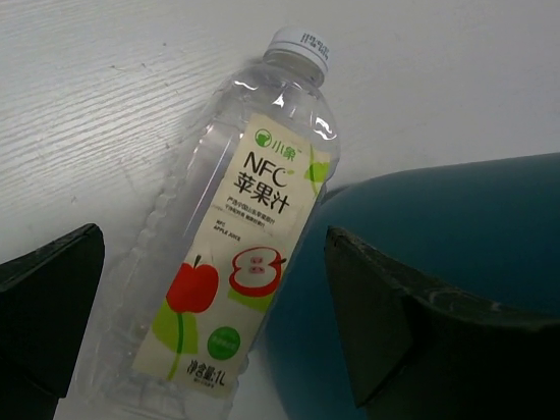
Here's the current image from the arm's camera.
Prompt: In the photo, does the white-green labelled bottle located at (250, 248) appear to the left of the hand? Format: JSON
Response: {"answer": false}

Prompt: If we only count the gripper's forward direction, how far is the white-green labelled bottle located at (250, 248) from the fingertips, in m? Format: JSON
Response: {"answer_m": 0.020}

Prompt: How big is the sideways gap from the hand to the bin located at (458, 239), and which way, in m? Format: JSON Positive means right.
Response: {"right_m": 0.086}

